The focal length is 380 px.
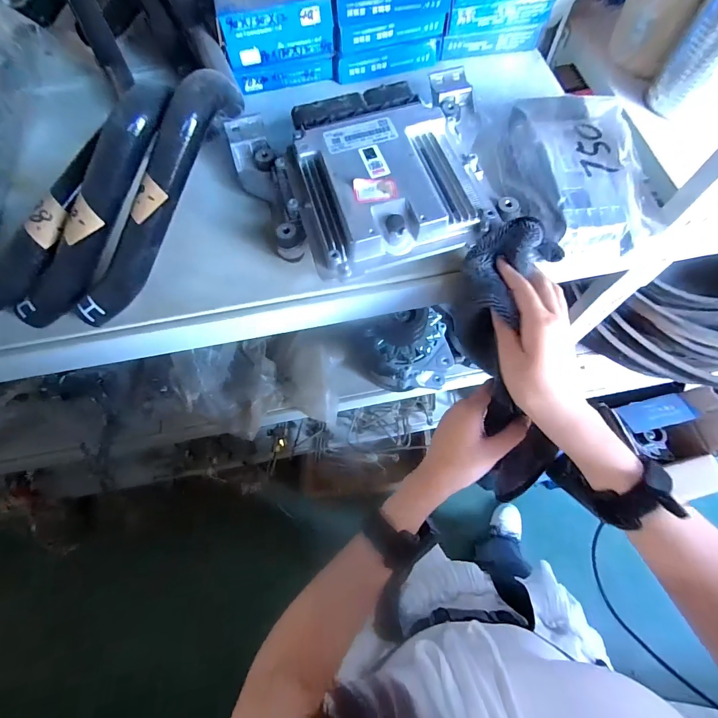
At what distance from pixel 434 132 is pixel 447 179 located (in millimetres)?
65

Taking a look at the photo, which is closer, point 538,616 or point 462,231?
point 462,231

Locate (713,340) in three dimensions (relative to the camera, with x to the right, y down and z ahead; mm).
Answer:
(558, -30, 590)

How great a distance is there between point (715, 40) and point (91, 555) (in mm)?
1988

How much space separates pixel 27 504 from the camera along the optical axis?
997 millimetres

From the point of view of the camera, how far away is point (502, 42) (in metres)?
0.490

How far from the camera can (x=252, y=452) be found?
1024mm

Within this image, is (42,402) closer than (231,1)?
No

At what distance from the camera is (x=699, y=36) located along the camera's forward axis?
0.394 meters

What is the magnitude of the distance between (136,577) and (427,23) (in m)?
1.915

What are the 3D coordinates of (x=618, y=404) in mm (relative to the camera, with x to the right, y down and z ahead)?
(828, 142, 1200)

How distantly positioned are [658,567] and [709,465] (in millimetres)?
1211

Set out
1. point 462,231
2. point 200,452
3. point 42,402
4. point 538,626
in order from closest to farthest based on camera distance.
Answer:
point 462,231 → point 538,626 → point 42,402 → point 200,452

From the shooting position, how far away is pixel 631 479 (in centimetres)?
29.0

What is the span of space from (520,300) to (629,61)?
0.403 m

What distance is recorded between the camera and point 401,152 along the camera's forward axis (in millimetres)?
363

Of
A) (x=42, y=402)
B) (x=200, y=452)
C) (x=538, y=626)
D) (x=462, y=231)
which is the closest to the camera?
(x=462, y=231)

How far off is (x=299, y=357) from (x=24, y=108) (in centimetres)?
46.9

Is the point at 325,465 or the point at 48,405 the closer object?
the point at 48,405

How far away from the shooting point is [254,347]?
675mm

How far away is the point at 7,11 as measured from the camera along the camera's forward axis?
0.493m

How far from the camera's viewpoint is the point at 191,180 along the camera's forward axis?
396 millimetres

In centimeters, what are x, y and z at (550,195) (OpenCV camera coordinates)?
(19.1, -16.2, 37.6)
